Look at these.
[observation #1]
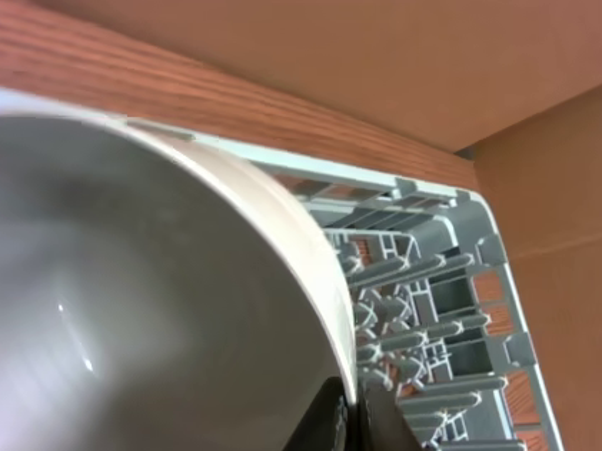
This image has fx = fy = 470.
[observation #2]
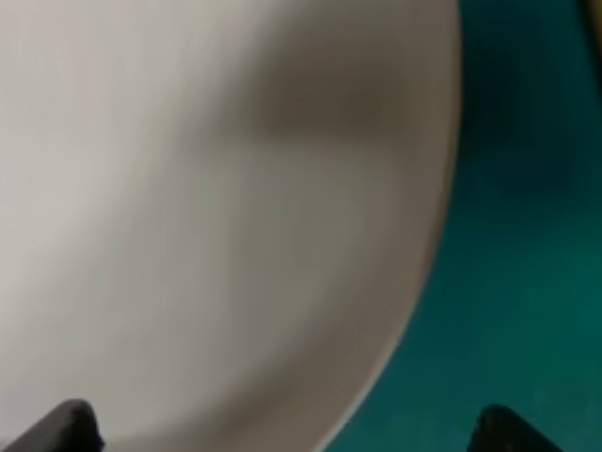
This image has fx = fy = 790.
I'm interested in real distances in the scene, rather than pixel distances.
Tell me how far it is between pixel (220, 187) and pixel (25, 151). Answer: 41mm
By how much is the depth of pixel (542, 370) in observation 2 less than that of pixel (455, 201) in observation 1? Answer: 260mm
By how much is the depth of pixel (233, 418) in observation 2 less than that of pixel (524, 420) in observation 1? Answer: 240mm
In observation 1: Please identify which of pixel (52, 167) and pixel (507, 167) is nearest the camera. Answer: pixel (52, 167)
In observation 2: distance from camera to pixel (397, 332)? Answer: 140mm
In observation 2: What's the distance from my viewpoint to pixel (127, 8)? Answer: 141mm
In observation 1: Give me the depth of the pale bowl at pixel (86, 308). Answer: 136mm
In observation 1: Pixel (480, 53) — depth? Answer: 445mm
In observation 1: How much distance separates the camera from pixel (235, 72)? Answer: 403mm
